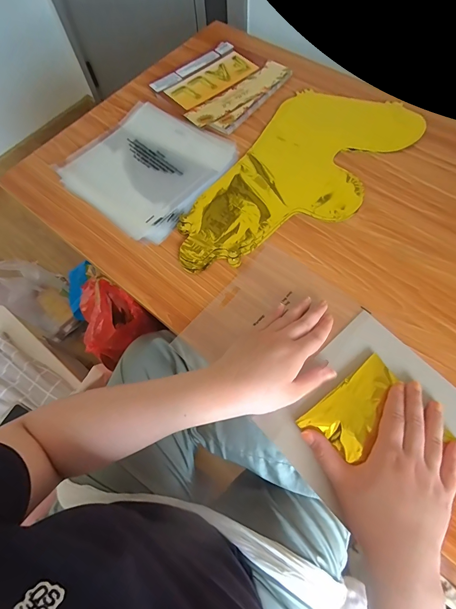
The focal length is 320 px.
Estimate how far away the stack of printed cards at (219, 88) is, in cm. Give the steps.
Edge pixels: (198, 127), (273, 61)
Actual size ≈ 18.0 cm
Size in pixels = √((273 − 198)² + (127 − 61)²) = 100 px
Distance = focal length × actual size ÷ size in pixels = 320 × 18.0 ÷ 100 = 57.6 cm
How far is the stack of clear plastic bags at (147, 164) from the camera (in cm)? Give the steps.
Edge pixels: (188, 123), (103, 215)
Actual size ≈ 19.7 cm
Size in pixels = √((188 − 103)² + (215 − 123)²) = 125 px
Distance = focal length × actual size ÷ size in pixels = 320 × 19.7 ÷ 125 = 50.4 cm
